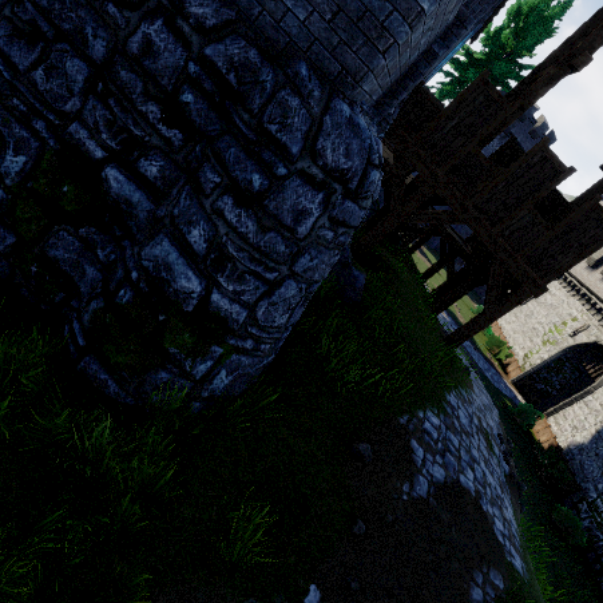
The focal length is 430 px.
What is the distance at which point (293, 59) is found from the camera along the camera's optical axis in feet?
15.4

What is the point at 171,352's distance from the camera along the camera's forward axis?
200 inches

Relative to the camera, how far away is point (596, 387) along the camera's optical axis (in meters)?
26.4

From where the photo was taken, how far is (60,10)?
474 cm

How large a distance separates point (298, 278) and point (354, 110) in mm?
2136

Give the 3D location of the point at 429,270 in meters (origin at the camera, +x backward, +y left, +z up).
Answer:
(-19.42, -5.73, 1.44)

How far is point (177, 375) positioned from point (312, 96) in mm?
3575

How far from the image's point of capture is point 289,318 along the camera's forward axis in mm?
5695

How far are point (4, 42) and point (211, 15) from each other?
2.60 metres

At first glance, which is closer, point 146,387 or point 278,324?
point 146,387

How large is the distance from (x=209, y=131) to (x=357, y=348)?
5.10 meters

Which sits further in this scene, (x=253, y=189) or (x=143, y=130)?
(x=143, y=130)

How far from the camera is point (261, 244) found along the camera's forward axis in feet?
15.8

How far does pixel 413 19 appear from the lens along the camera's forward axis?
4.38 metres

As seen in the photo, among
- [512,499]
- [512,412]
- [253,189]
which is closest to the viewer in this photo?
[253,189]

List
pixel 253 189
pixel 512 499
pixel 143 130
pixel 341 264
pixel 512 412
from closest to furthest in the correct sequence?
pixel 253 189 → pixel 143 130 → pixel 341 264 → pixel 512 499 → pixel 512 412

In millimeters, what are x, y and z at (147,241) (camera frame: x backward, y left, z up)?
(-5015, 1847, 728)

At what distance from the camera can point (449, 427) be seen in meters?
8.82

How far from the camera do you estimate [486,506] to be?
824 centimetres

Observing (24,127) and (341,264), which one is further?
(341,264)

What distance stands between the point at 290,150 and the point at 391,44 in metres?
1.57

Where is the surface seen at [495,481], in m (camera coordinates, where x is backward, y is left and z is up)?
(-9.27, -4.02, -3.75)

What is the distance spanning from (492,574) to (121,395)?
655 centimetres
